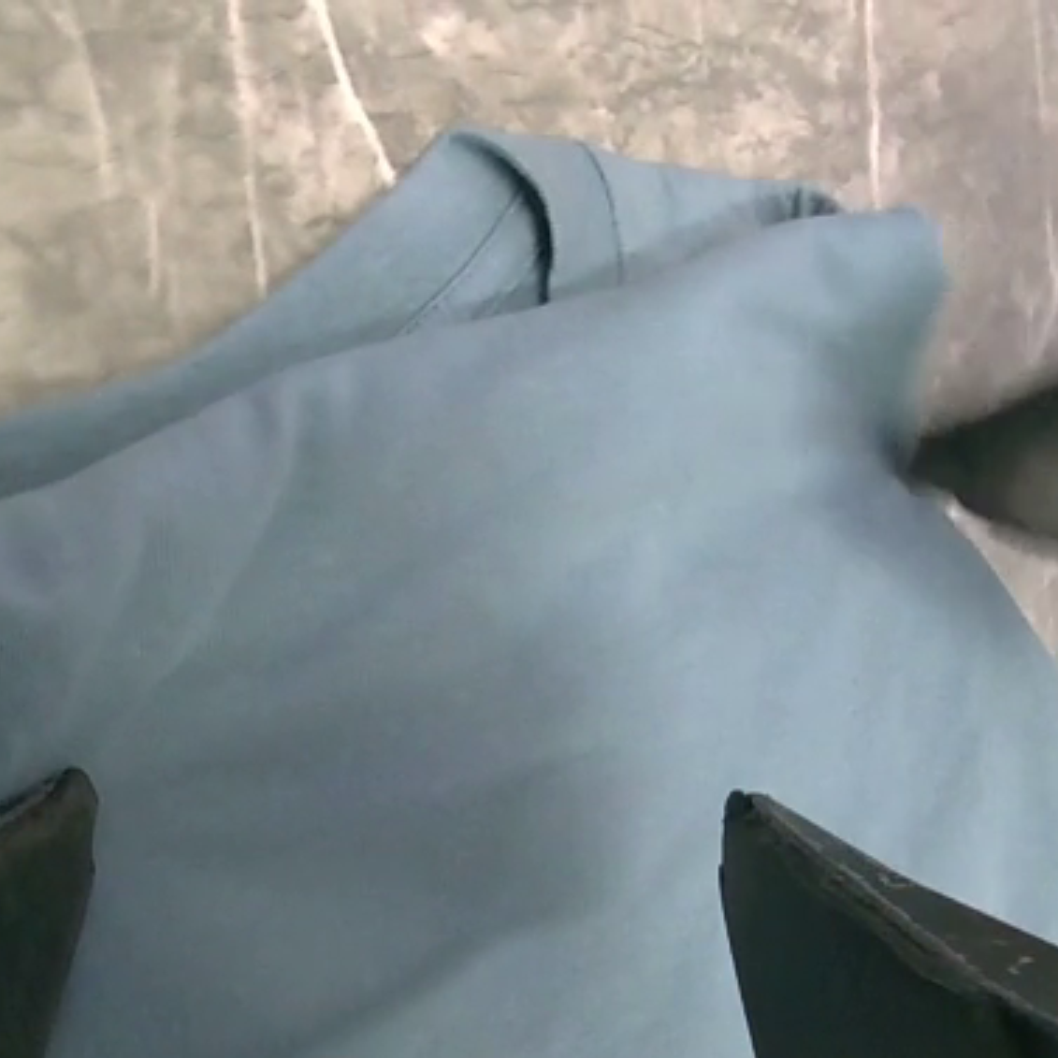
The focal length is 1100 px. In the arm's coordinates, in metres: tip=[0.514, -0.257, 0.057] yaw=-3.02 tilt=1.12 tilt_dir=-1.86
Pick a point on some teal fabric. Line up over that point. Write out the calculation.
Teal fabric: at (413, 604)
Going straight down, the gripper lands at: (310, 806)
Error right in the picture ≈ 0.017 m
Error up in the picture ≈ 0.033 m
Picture right, in the arm's axes = (cos(yaw), sin(yaw)) = (cos(-3.02), sin(-3.02)) = (-0.993, -0.121)
Picture up, in the arm's axes = (-sin(yaw), cos(yaw)) = (0.121, -0.993)
Move = error right · picture right + error up · picture up = 0.017 · (-0.993, -0.121) + 0.033 · (0.121, -0.993) = (-0.013, -0.035) m
Target = tip + move = (0.514, -0.257) + (-0.013, -0.035) = (0.501, -0.292) m
Distance to move = √((-0.013)² + (-0.035)²) = 0.037 m
Lined up before moving (within 0.02 m)? 0.037 ≥ 0.02, so no
